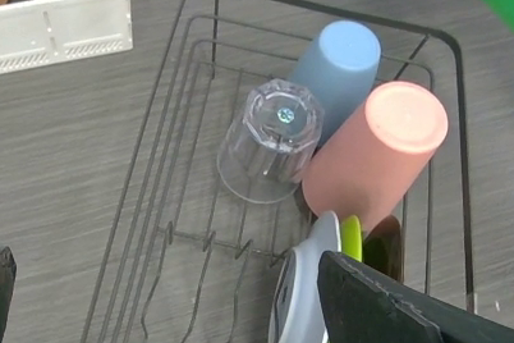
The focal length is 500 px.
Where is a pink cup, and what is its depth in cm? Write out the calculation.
Position in the image: (358, 175)
Opposite edges: (340, 129), (412, 182)
Size in pixels = sqrt((412 - 340)^2 + (182 - 129)^2) = 89 px
Physical size ≈ 6.7 cm
Distance from the camera = focal length * physical size / size in pixels = 500 * 6.7 / 89 = 37.6 cm
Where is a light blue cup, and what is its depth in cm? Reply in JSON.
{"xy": [339, 63], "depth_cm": 39.8}
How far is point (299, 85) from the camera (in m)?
0.44
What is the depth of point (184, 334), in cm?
43.7
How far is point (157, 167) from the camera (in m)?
0.50
